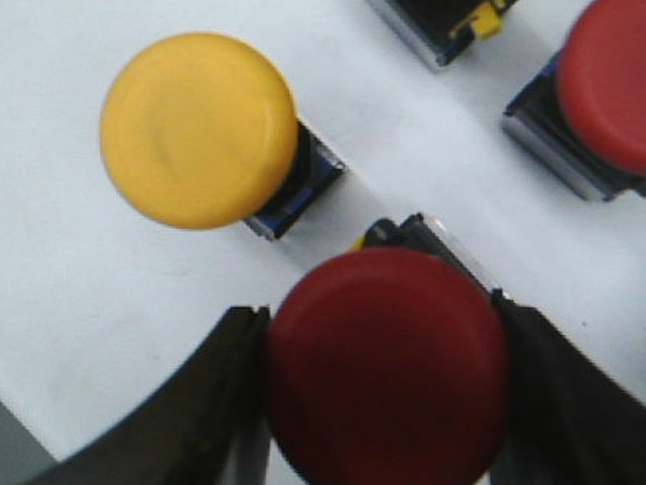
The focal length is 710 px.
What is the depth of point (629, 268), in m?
0.201
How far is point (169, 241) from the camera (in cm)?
21.0
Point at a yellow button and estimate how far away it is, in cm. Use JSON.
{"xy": [200, 128], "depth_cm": 13.5}
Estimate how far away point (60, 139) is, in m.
0.214
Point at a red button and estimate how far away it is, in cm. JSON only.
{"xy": [387, 345], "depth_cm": 10.3}
